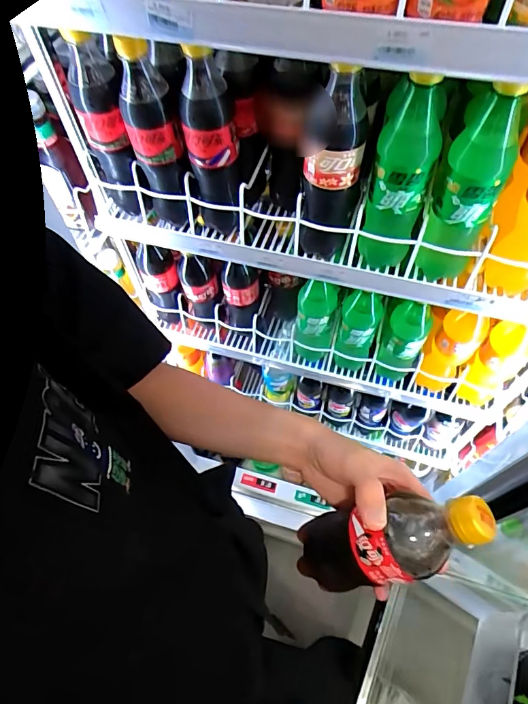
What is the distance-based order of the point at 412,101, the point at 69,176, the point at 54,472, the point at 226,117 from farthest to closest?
1. the point at 69,176
2. the point at 226,117
3. the point at 412,101
4. the point at 54,472

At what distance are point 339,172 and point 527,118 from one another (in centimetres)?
20.2

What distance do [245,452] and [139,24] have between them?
1.306 feet

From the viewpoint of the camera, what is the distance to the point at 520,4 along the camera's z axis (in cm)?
30.8

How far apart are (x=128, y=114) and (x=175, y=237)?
162mm

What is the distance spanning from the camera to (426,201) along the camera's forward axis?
1.531ft

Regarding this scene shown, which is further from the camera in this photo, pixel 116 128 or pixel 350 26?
pixel 116 128

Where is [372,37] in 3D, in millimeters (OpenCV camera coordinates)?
(81, -235, 322)

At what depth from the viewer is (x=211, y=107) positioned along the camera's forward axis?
46.0cm

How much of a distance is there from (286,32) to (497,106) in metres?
0.191

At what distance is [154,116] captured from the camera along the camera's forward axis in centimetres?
46.7

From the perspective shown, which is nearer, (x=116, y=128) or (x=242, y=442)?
(x=242, y=442)

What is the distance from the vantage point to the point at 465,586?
1.104 m

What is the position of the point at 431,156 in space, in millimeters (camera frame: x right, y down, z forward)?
(162, -189, 419)

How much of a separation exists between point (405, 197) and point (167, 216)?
0.318 m

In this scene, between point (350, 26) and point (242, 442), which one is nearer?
point (350, 26)

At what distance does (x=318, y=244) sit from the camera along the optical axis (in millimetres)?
556

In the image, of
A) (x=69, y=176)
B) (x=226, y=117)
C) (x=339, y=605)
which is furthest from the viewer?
(x=339, y=605)

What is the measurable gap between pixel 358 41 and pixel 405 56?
0.037 m

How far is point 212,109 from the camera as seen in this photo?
0.466m

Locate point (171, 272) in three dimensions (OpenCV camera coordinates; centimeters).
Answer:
(-16.1, -13.7, 74.7)

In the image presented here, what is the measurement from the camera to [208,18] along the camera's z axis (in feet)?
1.111

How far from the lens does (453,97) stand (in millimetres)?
508
